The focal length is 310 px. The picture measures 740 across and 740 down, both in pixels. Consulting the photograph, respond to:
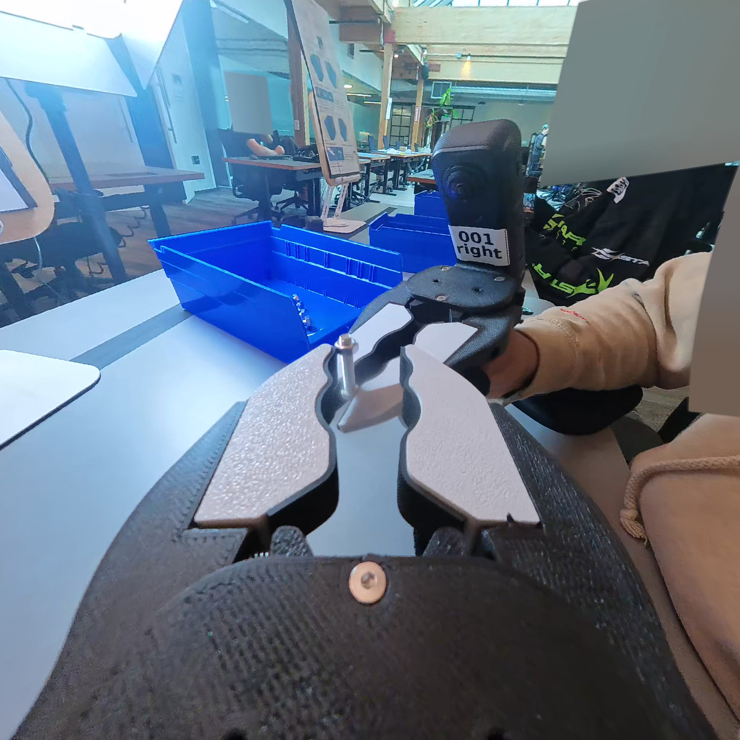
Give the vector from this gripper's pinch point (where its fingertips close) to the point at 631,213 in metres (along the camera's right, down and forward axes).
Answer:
(0.607, -0.353, 0.575)

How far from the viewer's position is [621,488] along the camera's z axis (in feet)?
0.894

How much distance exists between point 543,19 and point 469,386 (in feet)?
25.136

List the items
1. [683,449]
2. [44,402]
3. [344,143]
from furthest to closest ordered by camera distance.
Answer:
[344,143], [44,402], [683,449]

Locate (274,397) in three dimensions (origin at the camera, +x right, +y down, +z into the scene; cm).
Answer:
(-3.0, 0.8, 9.6)

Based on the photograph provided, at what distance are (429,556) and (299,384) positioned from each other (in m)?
0.064

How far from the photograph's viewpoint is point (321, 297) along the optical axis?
550 millimetres

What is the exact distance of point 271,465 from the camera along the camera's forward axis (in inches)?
2.91

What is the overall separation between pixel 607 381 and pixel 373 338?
0.265m

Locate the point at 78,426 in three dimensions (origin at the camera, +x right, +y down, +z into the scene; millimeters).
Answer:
(-272, 53, 290)

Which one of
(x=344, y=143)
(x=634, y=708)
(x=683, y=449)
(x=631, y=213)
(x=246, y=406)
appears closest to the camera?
(x=634, y=708)

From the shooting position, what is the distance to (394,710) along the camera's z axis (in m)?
0.038

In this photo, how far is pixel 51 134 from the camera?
2821 mm

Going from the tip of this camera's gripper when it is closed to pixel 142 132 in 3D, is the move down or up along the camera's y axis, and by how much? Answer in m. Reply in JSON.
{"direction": "up", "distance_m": 2.930}

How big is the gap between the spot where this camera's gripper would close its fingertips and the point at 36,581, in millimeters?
252

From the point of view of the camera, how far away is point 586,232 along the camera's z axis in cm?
80.6

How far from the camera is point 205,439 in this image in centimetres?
8.1

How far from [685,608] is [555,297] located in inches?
32.00

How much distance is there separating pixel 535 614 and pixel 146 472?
300 mm

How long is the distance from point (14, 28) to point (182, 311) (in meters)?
0.380

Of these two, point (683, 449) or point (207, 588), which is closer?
point (207, 588)

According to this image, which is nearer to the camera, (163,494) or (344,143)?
(163,494)

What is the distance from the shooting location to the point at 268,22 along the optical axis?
4.843 m

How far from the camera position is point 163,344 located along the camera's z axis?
1.335ft

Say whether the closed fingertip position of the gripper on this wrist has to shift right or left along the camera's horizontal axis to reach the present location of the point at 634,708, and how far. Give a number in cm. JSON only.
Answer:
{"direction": "right", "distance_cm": 3.3}

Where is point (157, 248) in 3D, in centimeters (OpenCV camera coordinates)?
(-29.6, -16.9, 43.1)
